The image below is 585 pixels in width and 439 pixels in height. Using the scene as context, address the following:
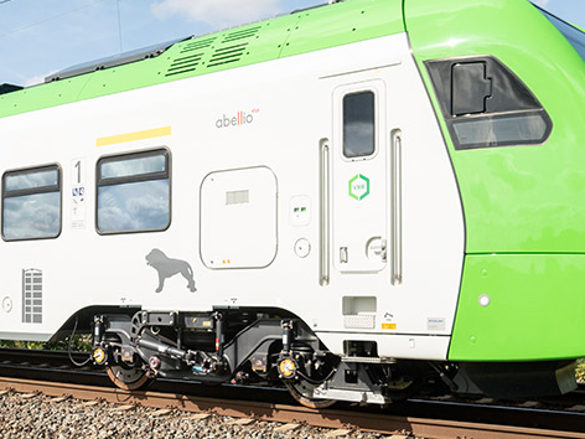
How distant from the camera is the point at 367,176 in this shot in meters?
7.08

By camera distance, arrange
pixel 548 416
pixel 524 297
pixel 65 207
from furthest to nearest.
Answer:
1. pixel 65 207
2. pixel 548 416
3. pixel 524 297

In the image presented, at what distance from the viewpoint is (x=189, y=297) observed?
8.05 m

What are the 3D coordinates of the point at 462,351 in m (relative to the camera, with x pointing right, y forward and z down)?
(1.31, 6.56, 1.02)

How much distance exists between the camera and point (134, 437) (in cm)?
773

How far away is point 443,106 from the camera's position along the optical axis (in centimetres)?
675

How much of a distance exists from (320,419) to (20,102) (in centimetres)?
534

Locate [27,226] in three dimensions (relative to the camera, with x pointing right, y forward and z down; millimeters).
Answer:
(-3024, 9508, 77)

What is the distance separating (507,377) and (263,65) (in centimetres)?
348

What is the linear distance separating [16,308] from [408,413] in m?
4.60

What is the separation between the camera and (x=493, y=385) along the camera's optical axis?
687 cm

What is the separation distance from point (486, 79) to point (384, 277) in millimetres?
1726

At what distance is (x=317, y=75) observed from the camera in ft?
24.4

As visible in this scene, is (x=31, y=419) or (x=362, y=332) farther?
(x=31, y=419)

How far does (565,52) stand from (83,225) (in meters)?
5.05

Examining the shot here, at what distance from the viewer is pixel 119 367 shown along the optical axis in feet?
29.4

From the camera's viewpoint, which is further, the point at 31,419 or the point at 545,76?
the point at 31,419

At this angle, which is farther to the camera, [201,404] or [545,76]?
[201,404]

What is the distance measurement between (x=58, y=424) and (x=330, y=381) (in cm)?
289

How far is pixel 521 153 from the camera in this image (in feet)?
21.0

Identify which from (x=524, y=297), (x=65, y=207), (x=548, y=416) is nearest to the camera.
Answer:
(x=524, y=297)

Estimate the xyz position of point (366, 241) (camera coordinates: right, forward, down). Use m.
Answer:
(0.60, 7.04, 0.18)

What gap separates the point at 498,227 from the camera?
6.41 m
